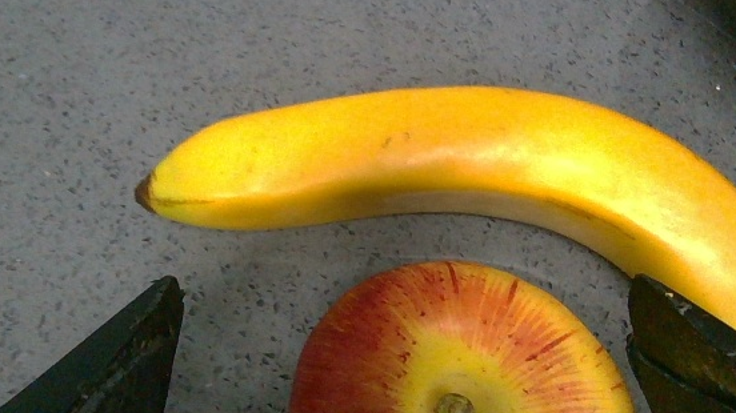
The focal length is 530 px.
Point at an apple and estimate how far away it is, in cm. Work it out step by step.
Pixel: (463, 385)
Endpoints: (296, 373), (619, 373)
Apparent size = 619 − 296 = 323 px
Physical size ≈ 6.0 cm
Depth = focal length × physical size ÷ apparent size = 530 × 6.0 ÷ 323 = 9.8 cm
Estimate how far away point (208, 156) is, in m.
0.152
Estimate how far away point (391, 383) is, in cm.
9.5
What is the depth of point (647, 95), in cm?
19.8
